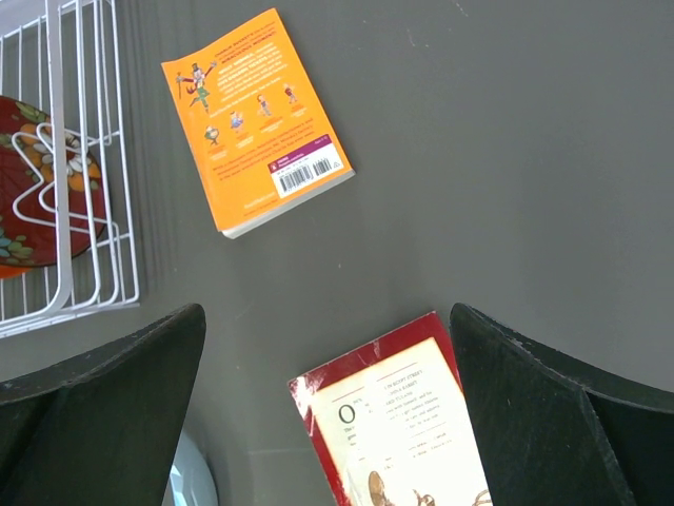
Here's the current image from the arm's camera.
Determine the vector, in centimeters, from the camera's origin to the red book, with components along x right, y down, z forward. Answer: [3.4, 11.3, 30.6]
